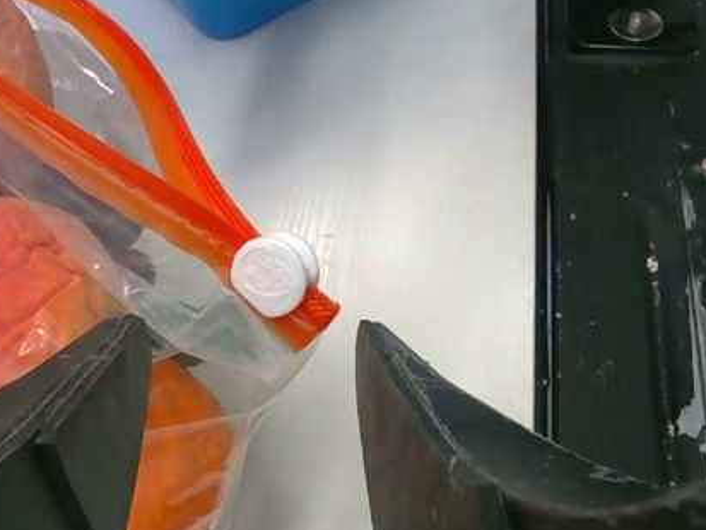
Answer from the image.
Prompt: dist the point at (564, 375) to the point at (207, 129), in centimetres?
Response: 23.8 cm

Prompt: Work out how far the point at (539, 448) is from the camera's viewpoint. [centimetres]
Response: 8.8 cm

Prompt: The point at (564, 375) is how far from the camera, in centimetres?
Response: 34.5 cm

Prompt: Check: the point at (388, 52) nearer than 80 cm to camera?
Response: yep

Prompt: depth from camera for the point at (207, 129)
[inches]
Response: 16.9 in

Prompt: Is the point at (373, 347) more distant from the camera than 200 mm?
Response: nope

